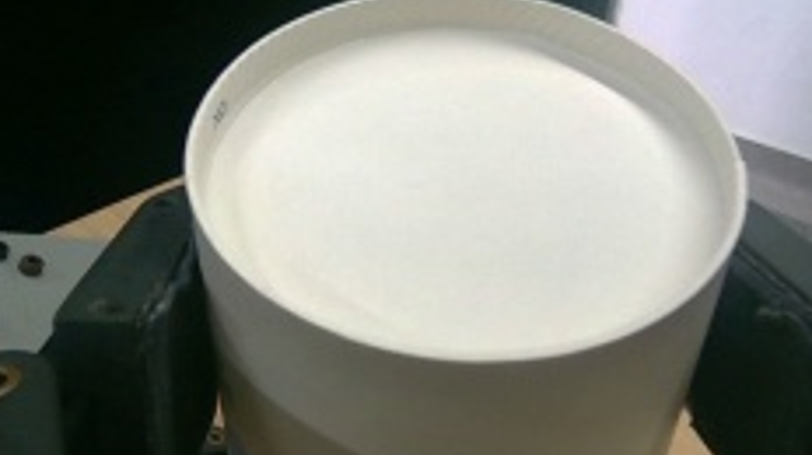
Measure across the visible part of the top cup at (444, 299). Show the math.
Real size: about 4.6 cm
Edges: (211, 299), (715, 299)
Apparent size = 715 - 211 = 504 px
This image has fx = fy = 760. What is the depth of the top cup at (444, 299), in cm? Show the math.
Distance = focal length * real size / apparent size = 760 * 4.6 / 504 = 6.9 cm
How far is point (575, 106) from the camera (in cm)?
8.5
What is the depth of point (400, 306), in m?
0.068
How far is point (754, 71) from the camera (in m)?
1.691
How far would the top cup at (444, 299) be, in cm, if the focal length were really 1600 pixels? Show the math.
Distance = focal length * real size / apparent size = 1600 * 4.6 / 504 = 14.6 cm
